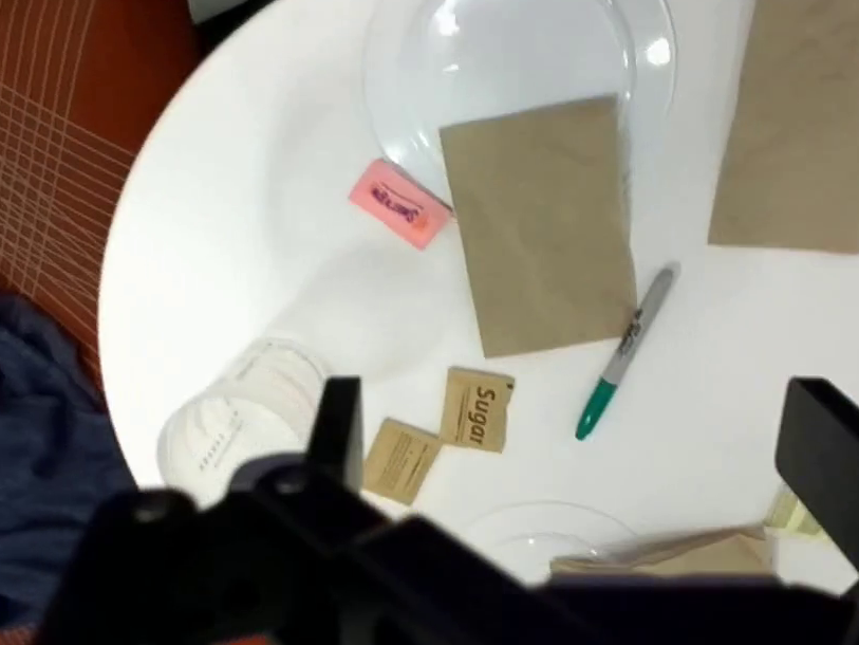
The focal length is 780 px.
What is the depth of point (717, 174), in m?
0.484
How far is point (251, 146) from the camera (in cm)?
49.8
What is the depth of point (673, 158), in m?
0.482
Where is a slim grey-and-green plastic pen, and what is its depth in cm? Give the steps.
Pixel: (628, 350)
Opposite edges: (578, 439), (670, 268)
Size in pixels = √((670 − 578)² + (439 − 268)²) = 194 px
Actual size ≈ 13.6 cm
Depth = focal length × actual size ÷ size in pixels = 780 × 13.6 ÷ 194 = 54.7 cm
